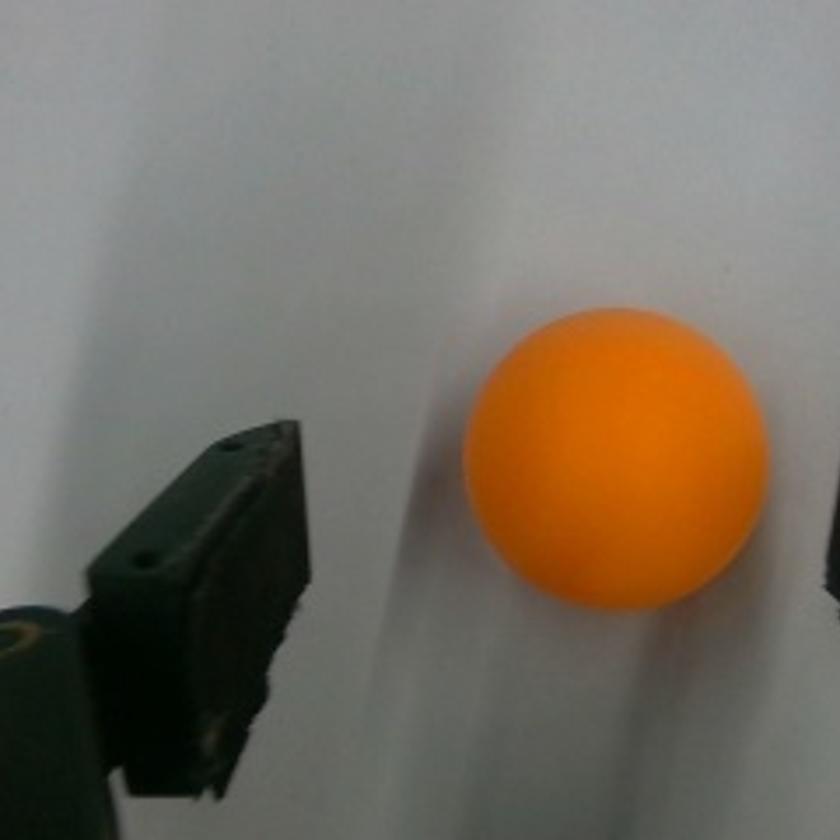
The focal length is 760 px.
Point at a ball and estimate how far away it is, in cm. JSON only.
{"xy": [617, 460], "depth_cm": 9.2}
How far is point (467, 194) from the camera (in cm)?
13.7
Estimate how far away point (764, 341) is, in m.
0.128
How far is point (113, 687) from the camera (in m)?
0.066
